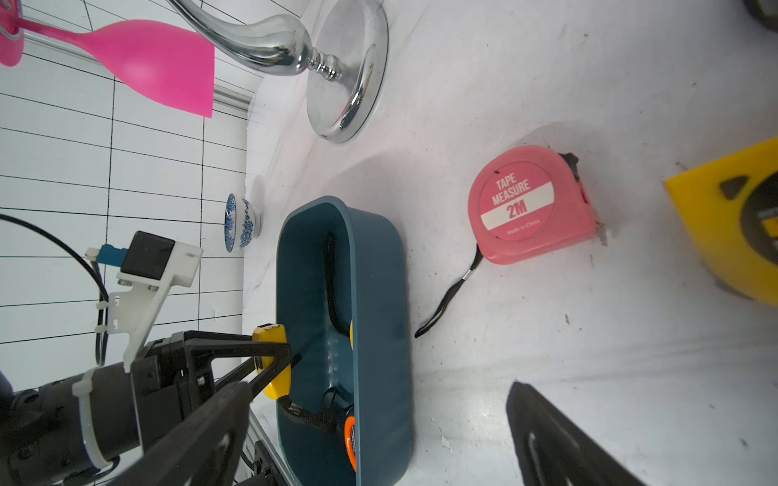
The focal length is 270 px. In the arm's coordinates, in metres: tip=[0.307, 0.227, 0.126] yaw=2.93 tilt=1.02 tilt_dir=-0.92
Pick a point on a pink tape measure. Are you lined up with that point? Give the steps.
Pink tape measure: pixel (529, 205)
Going straight down, the gripper lands at: (523, 349)
Offset right in the picture ≈ 0.017 m
Offset up in the picture ≈ 0.076 m
Picture right, in the arm's axes = (cos(yaw), sin(yaw)) = (cos(2.93), sin(2.93)) = (-0.978, 0.210)
Picture up, in the arm's axes = (-sin(yaw), cos(yaw)) = (-0.210, -0.978)
Move = offset right × picture right + offset up × picture up = 0.017 × (-0.978, 0.210) + 0.076 × (-0.210, -0.978) = (-0.033, -0.071) m
Goal = tip + move = (0.307, 0.227) + (-0.033, -0.071) = (0.274, 0.156) m
Distance to move = √((-0.033)² + (-0.071)²) = 0.078 m
Lined up (within 0.02 m)? 0.078 ≥ 0.02, so no
